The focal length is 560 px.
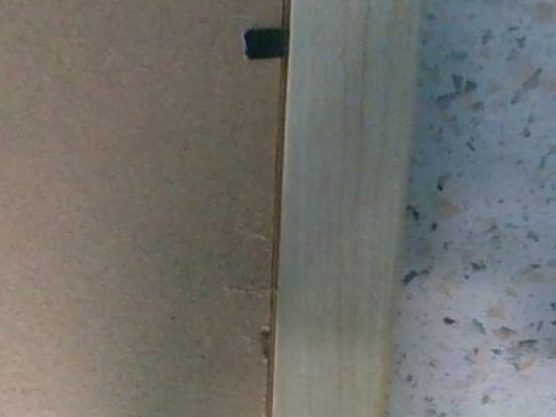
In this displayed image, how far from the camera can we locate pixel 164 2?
0.105 meters

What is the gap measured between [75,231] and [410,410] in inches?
3.04

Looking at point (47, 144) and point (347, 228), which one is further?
point (47, 144)

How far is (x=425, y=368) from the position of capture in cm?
10.8

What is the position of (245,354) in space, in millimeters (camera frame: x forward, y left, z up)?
(113, 7, -30)

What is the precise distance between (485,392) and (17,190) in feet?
0.335

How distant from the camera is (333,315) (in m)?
0.091

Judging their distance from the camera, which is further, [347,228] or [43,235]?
[43,235]

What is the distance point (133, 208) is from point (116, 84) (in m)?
0.024

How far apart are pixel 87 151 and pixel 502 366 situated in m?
0.092

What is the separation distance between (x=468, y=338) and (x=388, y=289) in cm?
2.8

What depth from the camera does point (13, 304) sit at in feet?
0.386

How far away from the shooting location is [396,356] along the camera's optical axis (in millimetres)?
109

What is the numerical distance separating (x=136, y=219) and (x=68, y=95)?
27 millimetres

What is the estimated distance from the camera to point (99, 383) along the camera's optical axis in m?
0.118

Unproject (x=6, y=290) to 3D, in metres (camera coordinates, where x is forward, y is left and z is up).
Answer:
(0.118, 0.056, -0.017)

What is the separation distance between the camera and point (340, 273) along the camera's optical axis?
8.9 cm

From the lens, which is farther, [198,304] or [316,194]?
[198,304]

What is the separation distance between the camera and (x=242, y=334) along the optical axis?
0.369ft

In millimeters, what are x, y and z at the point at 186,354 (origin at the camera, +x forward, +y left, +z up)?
(115, 19, -30)

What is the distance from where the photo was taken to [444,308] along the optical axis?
0.345 feet
